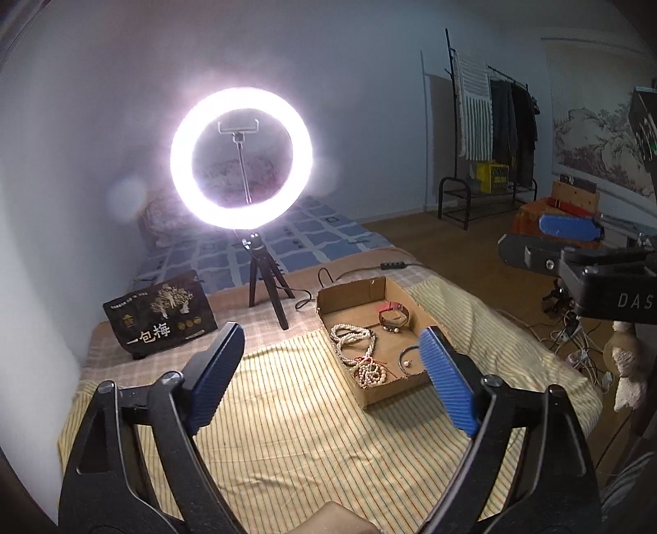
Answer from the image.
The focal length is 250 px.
Give me the depth of the spot at (491, 281). (Unit: mm) Just the number.
=> 1140
What's the z-distance of the spot at (196, 412) from the camera? (Unit: mm) Just the number.
=> 67
How do the spot at (206, 174) and the spot at (177, 243) compare, which is closer to the camera?
=> spot at (206, 174)
Is the spot at (414, 466) in excess of 460 millimeters from the lens? Write 1 for yes and 0 for no.
=> 0
nearer the camera? the spot at (456, 334) or the spot at (144, 196)
=> spot at (456, 334)
Compute the norm of the vector from the spot at (414, 466) to the spot at (206, 174). (Unit: mm) Just the number.
=> 549
Compute the norm of the vector from the spot at (177, 243) to the spot at (491, 281). (Unit: mm) Just the number.
=> 1612
distance from the spot at (456, 334) to the spot at (144, 196)? (Unit: mm) Just the number.
=> 1491
